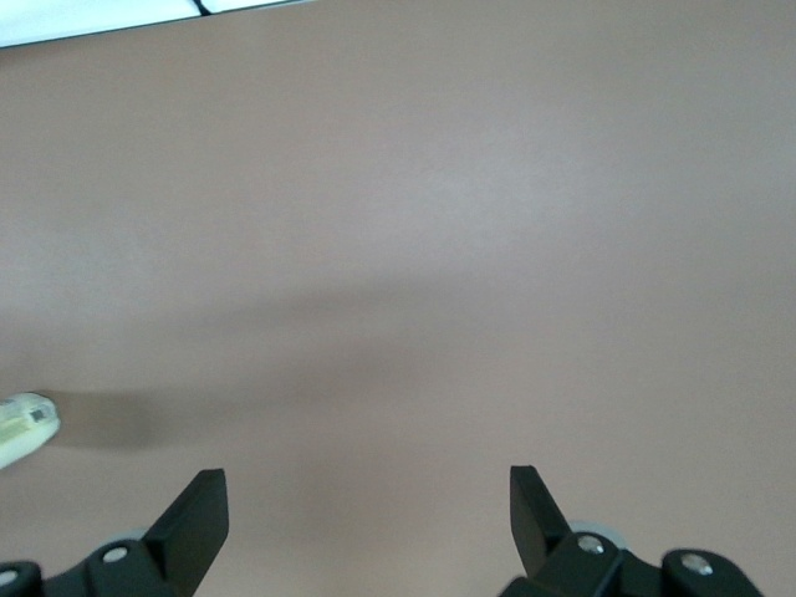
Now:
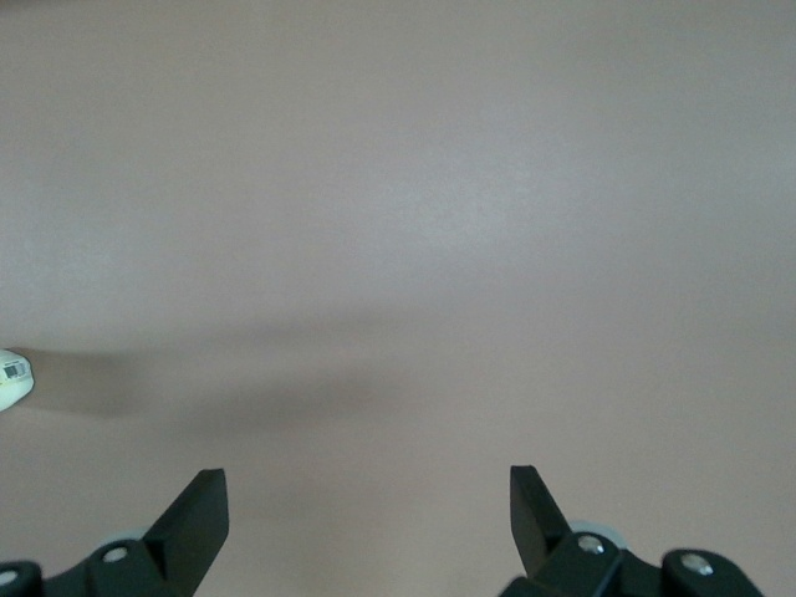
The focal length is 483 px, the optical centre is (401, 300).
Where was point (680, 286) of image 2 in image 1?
[693, 299]
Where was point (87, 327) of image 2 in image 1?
[107, 367]
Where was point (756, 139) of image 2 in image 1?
[767, 145]
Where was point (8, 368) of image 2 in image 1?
[34, 413]
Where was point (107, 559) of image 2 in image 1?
on the gripper
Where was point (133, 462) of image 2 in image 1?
[159, 493]
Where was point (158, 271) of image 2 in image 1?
[171, 310]
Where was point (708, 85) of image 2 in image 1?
[714, 92]
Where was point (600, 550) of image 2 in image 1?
on the gripper
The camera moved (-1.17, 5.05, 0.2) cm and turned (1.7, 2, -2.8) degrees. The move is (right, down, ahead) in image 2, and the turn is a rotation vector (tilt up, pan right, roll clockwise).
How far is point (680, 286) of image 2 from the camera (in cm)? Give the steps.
In image 1: (693, 299)
Lens distortion: small
Without the rotation = (693, 299) rotated by (-1.7, -2, 2.8) degrees = (670, 327)
Shift in y = 327 - 286 = 41 px
Pixels from centre = 327 - 300 = 27 px
Depth = (focal length * move down - pixels from centre * move ahead) / shift = (483 * 5.05 - 27 * 0.2) / 41 = (2439.15 - 5.4) / 41 = 2433.75 / 41 = 59.4 cm
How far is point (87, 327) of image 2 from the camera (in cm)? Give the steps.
In image 1: (107, 367)
Lens distortion: small
Without the rotation = (107, 367) rotated by (-1.7, -2, 2.8) degrees = (79, 368)
Shift in y = 368 - 327 = 41 px
Pixels from centre = 368 - 300 = 68 px
Depth = (focal length * move down - pixels from centre * move ahead) / shift = (483 * 5.05 - 68 * 0.2) / 41 = (2439.15 - 13.6) / 41 = 2425.55 / 41 = 59.2 cm
